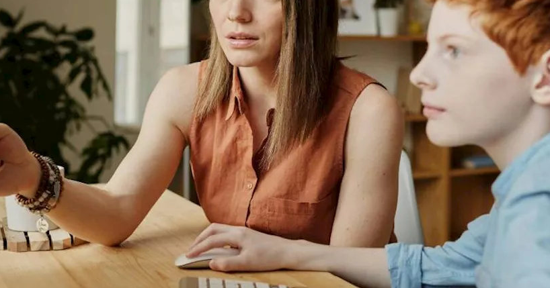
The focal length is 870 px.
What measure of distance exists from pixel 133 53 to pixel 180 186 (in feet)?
1.91

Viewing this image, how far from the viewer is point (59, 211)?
1374 millimetres

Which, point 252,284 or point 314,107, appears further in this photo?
point 314,107

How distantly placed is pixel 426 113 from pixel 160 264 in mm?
505

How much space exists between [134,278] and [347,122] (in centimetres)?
52

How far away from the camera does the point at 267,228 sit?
5.04 feet

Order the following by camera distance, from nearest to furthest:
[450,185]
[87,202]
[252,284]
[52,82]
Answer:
[252,284], [87,202], [52,82], [450,185]

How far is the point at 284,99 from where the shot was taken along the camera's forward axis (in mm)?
1527

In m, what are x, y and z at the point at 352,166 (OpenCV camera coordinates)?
(0.13, 0.04, 1.52)

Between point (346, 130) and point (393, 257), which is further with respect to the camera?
point (346, 130)

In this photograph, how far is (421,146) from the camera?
14.1 ft

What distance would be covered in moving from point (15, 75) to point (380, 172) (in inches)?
81.2

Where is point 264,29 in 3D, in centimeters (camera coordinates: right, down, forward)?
(-2, -20, 149)

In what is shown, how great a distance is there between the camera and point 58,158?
3.20 metres

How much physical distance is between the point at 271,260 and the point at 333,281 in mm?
104

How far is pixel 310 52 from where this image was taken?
153cm

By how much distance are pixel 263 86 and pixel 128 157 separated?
0.28 metres

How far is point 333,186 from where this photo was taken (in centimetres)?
156

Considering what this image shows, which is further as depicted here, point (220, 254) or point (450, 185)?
point (450, 185)

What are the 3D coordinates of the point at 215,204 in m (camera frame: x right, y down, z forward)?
(-0.11, 0.11, 1.60)

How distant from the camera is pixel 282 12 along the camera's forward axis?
1.49 metres

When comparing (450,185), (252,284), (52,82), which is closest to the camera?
(252,284)

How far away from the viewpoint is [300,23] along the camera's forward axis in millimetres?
1507
